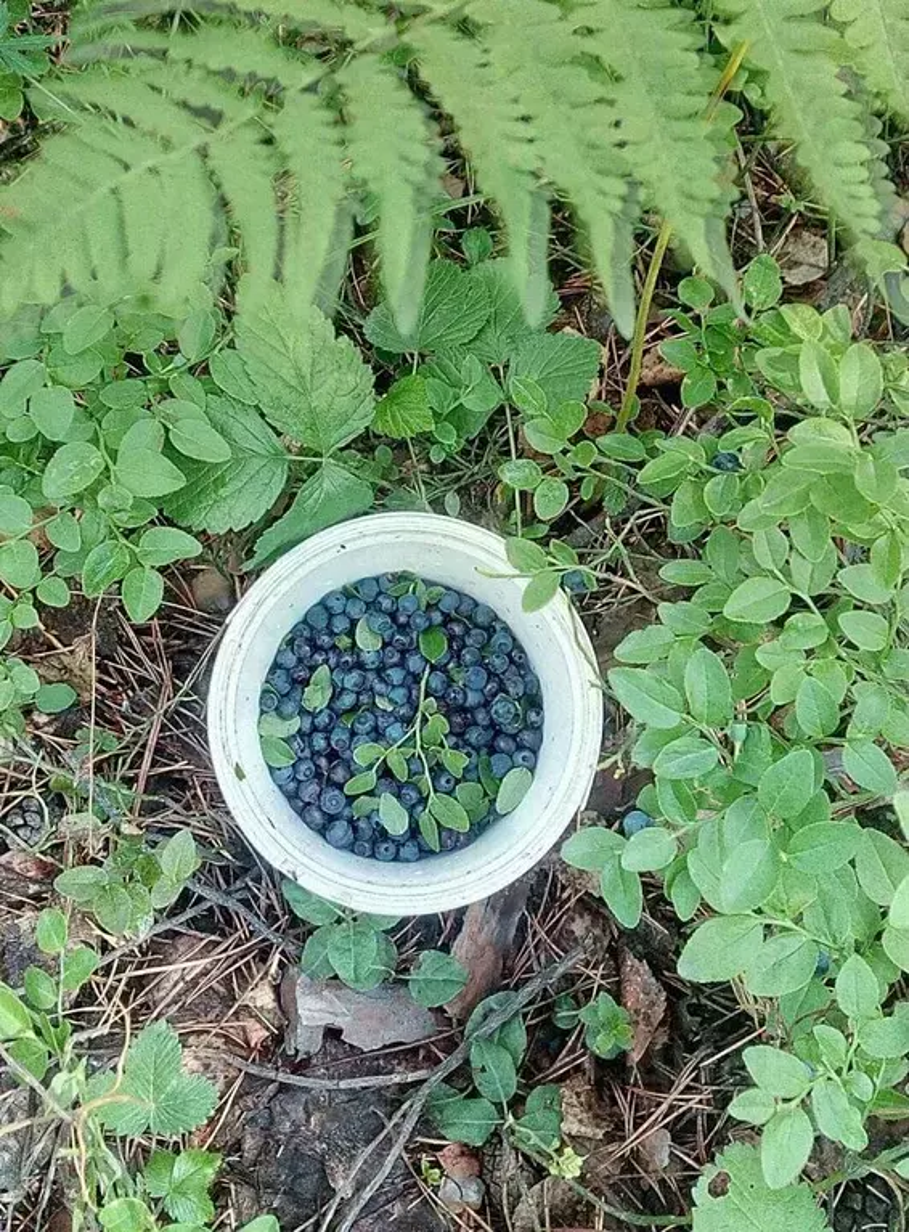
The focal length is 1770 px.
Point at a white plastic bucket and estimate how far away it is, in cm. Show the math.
Location: (472, 579)
Opposite edges: (309, 540), (501, 887)
Apparent span = √((501 - 309)² + (887 - 540)²) = 397 px
True span ≈ 13.8 cm
Distance from the camera = focal length · true span / apparent span = 1770 · 13.8 / 397 = 61.5 cm
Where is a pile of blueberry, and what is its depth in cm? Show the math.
Location: (399, 715)
Opposite edges: (360, 853), (437, 587)
Apparent span = √((437 - 360)² + (853 - 587)²) = 277 px
True span ≈ 10.1 cm
Distance from the camera = focal length · true span / apparent span = 1770 · 10.1 / 277 = 64.5 cm
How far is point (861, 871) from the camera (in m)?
0.516
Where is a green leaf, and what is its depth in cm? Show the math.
Location: (302, 371)
Opposite edges: (241, 286), (352, 439)
Apparent span = √((352 - 241)² + (439 - 286)²) = 189 px
True span ≈ 6.6 cm
Distance from the camera = focal length · true span / apparent span = 1770 · 6.6 / 189 = 61.8 cm
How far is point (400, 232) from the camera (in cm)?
43.1
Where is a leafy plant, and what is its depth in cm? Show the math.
Location: (366, 951)
Opposite edges: (285, 897), (458, 991)
Apparent span = √((458 - 285)² + (991 - 897)²) = 197 px
True span ≈ 7.0 cm
Distance from the camera = focal length · true span / apparent span = 1770 · 7.0 / 197 = 62.9 cm
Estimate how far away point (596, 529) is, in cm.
67.1
